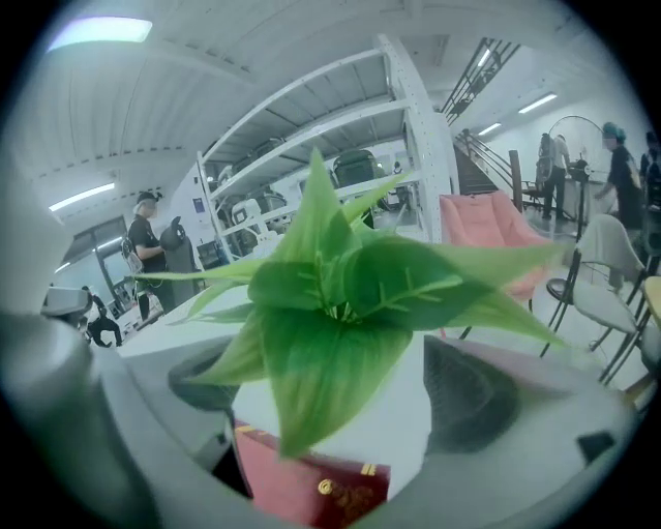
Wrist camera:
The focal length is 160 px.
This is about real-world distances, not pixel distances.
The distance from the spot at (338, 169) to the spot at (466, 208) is 1.00 m.
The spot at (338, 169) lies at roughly 0.96 m from the camera.
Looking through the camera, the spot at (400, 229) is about 1.31 m away.
